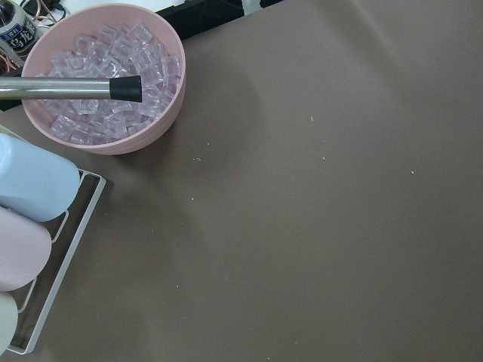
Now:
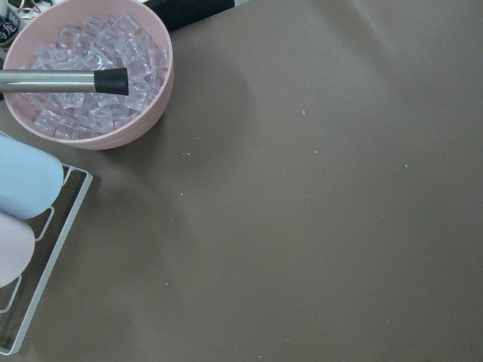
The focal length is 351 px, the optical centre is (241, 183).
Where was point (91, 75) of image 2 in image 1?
[107, 82]
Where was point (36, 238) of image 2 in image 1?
[52, 241]
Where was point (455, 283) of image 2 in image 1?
[462, 288]
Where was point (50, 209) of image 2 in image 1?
[65, 212]
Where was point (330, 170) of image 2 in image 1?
[338, 175]
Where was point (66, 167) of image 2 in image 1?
[81, 172]
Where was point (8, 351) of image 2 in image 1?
[23, 350]
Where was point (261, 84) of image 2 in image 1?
[270, 91]
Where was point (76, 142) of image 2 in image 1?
[91, 148]
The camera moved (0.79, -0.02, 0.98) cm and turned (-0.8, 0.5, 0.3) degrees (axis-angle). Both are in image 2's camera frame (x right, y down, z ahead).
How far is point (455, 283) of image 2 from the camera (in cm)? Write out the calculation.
Same point in image 1: (462, 288)
Lens distortion: small
Corrected for the turn = (462, 288) rotated by (0.8, -0.5, -0.3) degrees = (457, 281)
Disparity in x = 457 − 455 = 2 px, too small to triangulate
Depth ≈ 39.7 cm
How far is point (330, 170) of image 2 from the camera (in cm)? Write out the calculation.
Same point in image 1: (338, 175)
Lens distortion: small
Corrected for the turn = (338, 175) rotated by (0.8, -0.5, -0.3) degrees = (335, 170)
Disparity in x = 335 − 330 = 5 px, too small to triangulate
Depth ≈ 44.4 cm
